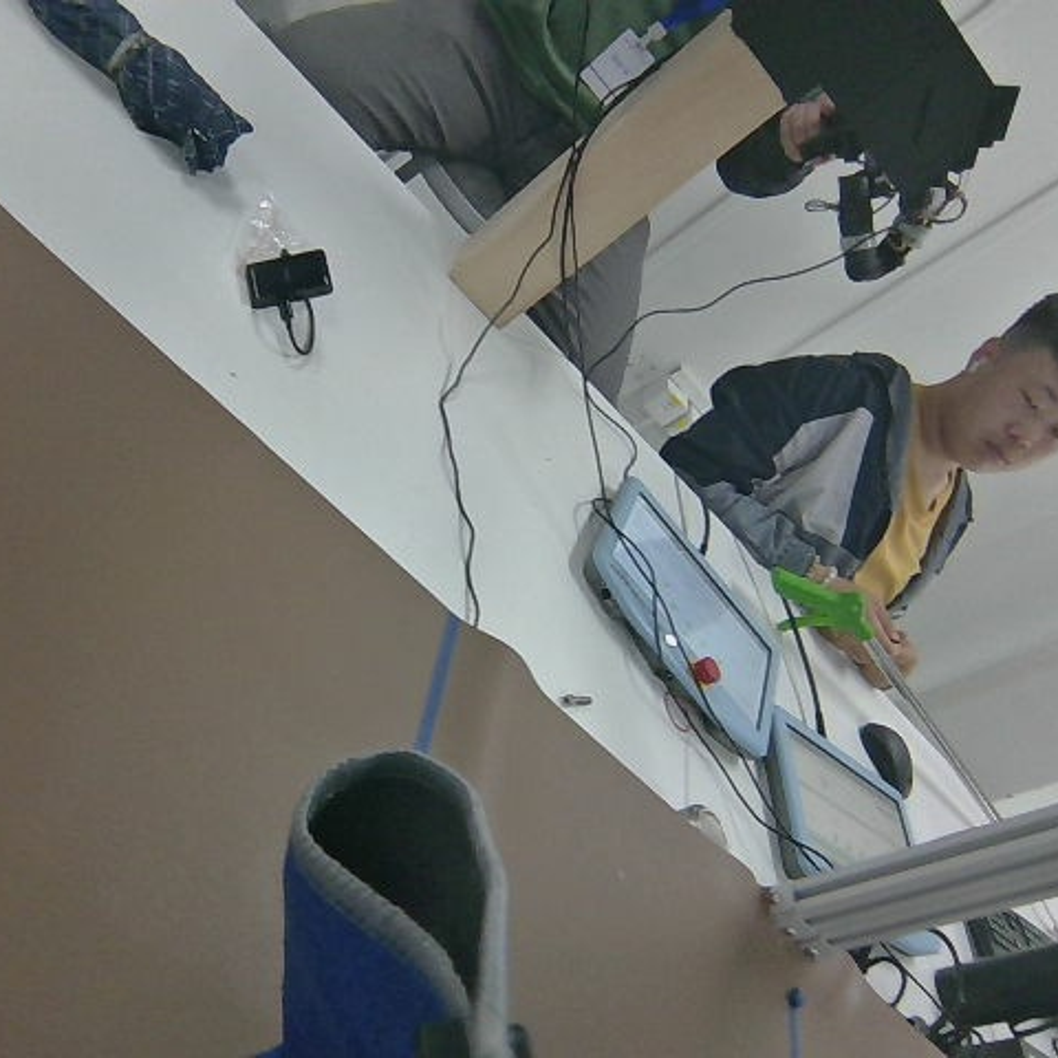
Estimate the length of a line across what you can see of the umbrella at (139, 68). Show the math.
Actual span ~ 5.6 cm
Endpoints: (119, 89), (164, 44)
Span in the image = sqrt((164 - 119)**2 + (89 - 44)**2) = 64 px
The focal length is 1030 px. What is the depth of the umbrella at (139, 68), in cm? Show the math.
Distance from the camera = focal length * actual span / span in the image = 1030 * 5.6 / 64 = 90.1 cm
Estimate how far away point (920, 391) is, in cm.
156.9
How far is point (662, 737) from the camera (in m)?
1.06
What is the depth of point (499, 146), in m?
1.47
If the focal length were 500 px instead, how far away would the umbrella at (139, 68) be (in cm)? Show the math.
Distance from the camera = focal length * actual span / span in the image = 500 * 5.6 / 64 = 43.8 cm
